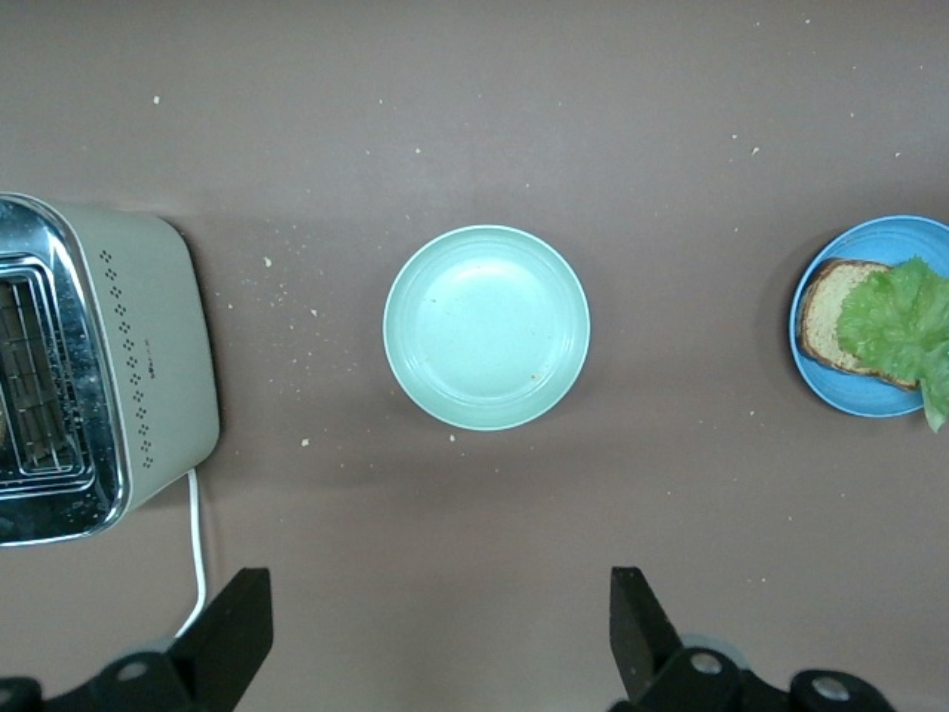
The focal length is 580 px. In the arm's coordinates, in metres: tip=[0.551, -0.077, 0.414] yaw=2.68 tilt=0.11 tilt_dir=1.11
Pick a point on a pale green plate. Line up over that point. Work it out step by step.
Pale green plate: at (488, 328)
Spot straight below the gripper: (469, 344)
Offset right in the picture ≈ 0.019 m
Offset up in the picture ≈ 0.015 m
Picture right, in the arm's axes = (cos(yaw), sin(yaw)) = (cos(2.68), sin(2.68)) = (-0.895, 0.445)
Picture up, in the arm's axes = (-sin(yaw), cos(yaw)) = (-0.445, -0.895)
Move = offset right * picture right + offset up * picture up = 0.019 * (-0.895, 0.445) + 0.015 * (-0.445, -0.895) = (-0.024, -0.005) m
New position = tip + move = (0.551, -0.077) + (-0.024, -0.005) = (0.527, -0.082) m
Length of the move = sqrt((-0.024)^2 + (-0.005)^2) = 0.025 m
Already lined up (within 0.02 m)? 0.025 >= 0.02, so no
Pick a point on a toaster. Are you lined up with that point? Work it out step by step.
Toaster: at (150, 358)
Spot straight below the gripper: (469, 344)
Offset right in the picture ≈ -0.249 m
Offset up in the picture ≈ 0.013 m (measured parallel to the ground, though from here the point appears below the landing spot)
Picture right, in the arm's axes = (cos(yaw), sin(yaw)) = (cos(2.68), sin(2.68)) = (-0.895, 0.445)
Picture up, in the arm's axes = (-sin(yaw), cos(yaw)) = (-0.445, -0.895)
Move = offset right * picture right + offset up * picture up = -0.249 * (-0.895, 0.445) + 0.013 * (-0.445, -0.895) = (0.217, -0.122) m
New position = tip + move = (0.551, -0.077) + (0.217, -0.122) = (0.768, -0.199) m
Length of the move = sqrt(0.217^2 + (-0.122)^2) = 0.249 m
Lined up (within 0.02 m)? 0.249 >= 0.02, so no
